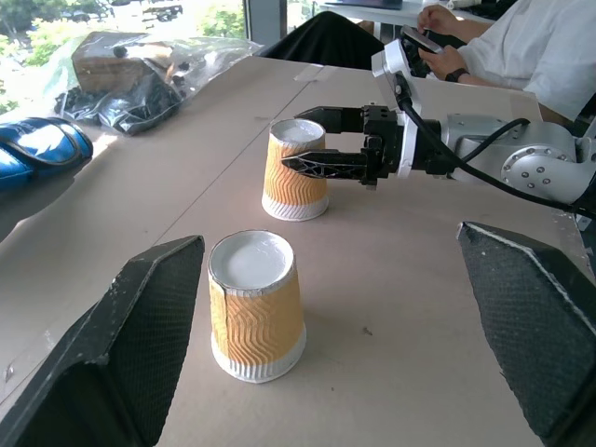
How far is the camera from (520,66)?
0.855 m

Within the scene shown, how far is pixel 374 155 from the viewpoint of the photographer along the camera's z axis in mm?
322

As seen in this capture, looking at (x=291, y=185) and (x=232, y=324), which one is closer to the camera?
(x=232, y=324)

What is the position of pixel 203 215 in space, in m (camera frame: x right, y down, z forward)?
(-0.100, -0.010, 0.392)

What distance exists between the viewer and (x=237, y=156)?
48.2cm

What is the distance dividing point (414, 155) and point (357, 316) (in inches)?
5.77

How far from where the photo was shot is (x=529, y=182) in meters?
0.298

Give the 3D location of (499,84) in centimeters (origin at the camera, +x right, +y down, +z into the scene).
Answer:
(49.0, -34.3, 88.4)

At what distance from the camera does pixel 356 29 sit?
0.970 m

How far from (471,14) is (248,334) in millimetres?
1293

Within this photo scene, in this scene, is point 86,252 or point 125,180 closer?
point 86,252

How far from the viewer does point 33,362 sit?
268mm

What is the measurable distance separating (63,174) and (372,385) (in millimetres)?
430

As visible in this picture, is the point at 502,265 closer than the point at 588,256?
Yes

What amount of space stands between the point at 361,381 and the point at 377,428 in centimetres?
3.2

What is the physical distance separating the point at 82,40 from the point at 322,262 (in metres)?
0.579

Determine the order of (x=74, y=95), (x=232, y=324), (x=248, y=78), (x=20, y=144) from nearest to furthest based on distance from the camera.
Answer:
(x=232, y=324)
(x=20, y=144)
(x=74, y=95)
(x=248, y=78)

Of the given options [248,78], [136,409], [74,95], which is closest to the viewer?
[136,409]

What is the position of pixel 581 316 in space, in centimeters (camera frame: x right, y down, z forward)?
(4.7, 1.5, 6.0)

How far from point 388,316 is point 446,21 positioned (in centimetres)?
95.9

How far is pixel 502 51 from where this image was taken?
877mm

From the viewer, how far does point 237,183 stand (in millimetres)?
436

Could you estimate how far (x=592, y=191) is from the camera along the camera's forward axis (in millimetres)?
286
